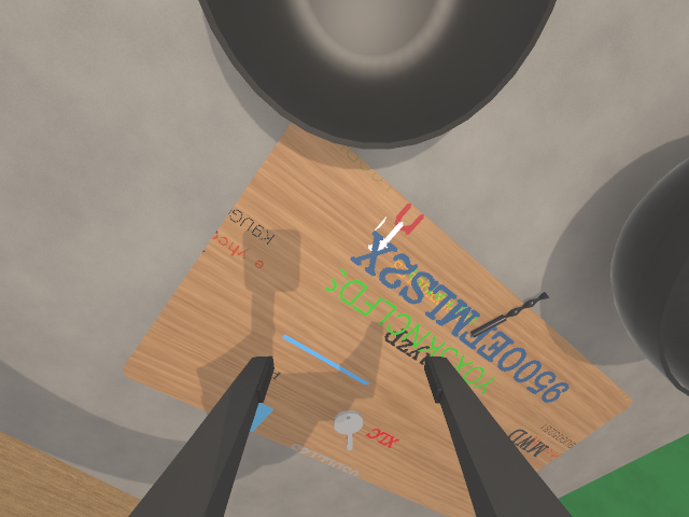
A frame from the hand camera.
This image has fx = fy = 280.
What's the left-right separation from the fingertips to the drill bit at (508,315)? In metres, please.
0.129 metres to the right
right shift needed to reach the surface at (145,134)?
no
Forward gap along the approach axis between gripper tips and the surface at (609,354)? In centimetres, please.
10.6 centimetres
